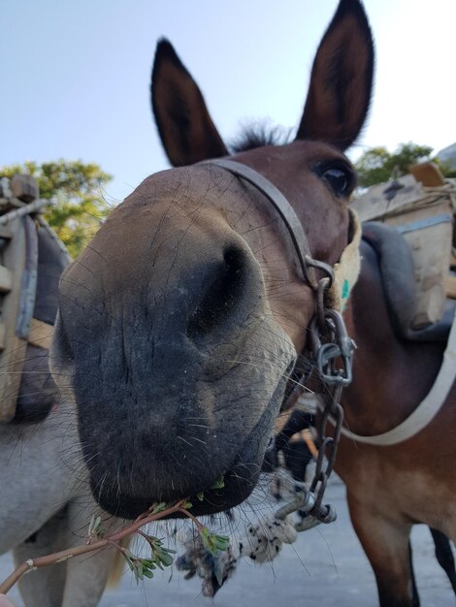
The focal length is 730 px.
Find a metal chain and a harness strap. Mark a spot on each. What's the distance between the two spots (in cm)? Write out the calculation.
Metal chain: pixel (334, 381), depth ~ 63.8 cm
Harness strap: pixel (281, 210), depth ~ 62.3 cm
Offset across the image ~ 15.6 cm
Depth offset = 63.8 - 62.3 = 1.5 cm
Total distance = sqrt(offset across the image**2 + depth offset**2) = sqrt(15.6**2 + 1.5**2) = 15.7 cm
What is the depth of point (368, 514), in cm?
88.5
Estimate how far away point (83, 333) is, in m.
0.493
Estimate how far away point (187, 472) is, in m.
0.471
